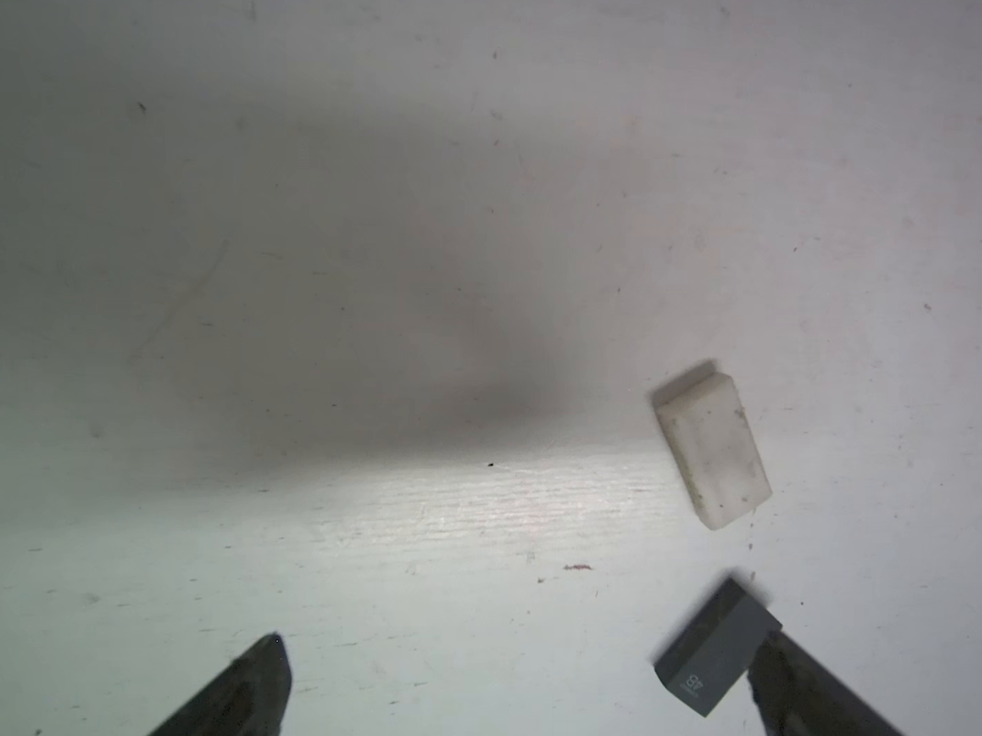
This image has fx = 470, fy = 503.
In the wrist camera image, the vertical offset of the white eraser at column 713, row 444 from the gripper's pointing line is 6 mm up.
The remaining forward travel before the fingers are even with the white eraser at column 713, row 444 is 64 mm.
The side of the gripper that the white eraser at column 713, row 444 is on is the right.
